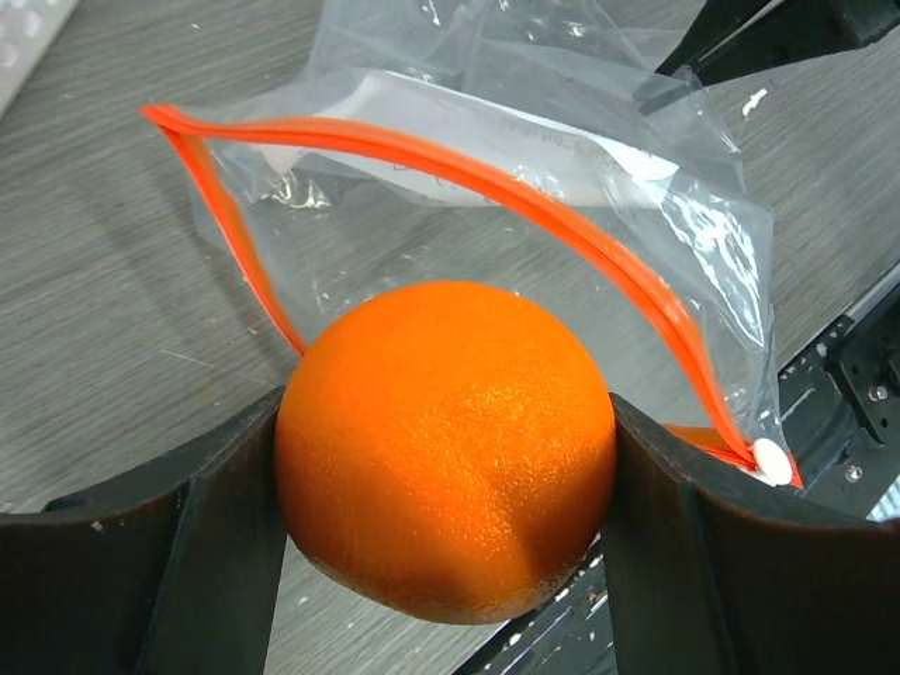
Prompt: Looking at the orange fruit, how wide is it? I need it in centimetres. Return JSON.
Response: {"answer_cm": 6.9}

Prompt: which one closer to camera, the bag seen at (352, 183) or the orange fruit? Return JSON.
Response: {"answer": "orange fruit"}

